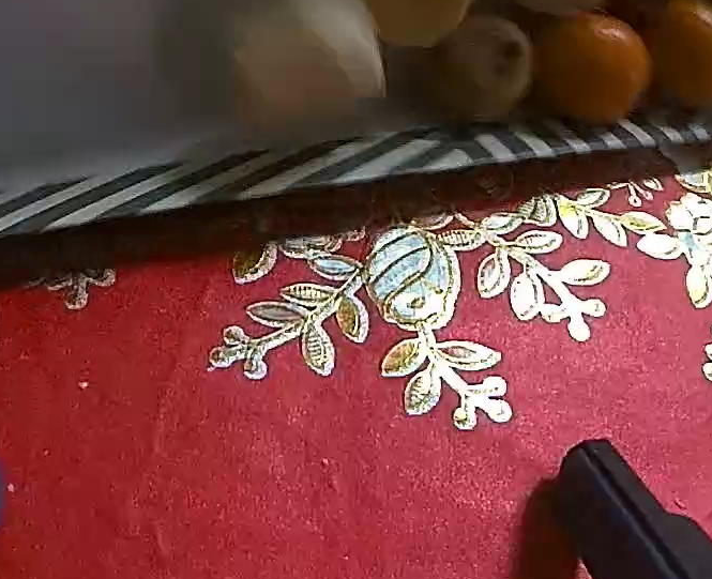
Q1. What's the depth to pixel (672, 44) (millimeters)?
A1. About 152 millimeters

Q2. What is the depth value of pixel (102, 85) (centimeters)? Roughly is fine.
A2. About 13 centimeters

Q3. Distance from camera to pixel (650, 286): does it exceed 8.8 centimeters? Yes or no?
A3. Yes

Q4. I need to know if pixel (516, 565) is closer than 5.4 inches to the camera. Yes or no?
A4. Yes

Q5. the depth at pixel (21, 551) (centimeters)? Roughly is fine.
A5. About 10 centimeters

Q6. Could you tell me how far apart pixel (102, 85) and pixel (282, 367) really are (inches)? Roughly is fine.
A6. About 3 inches

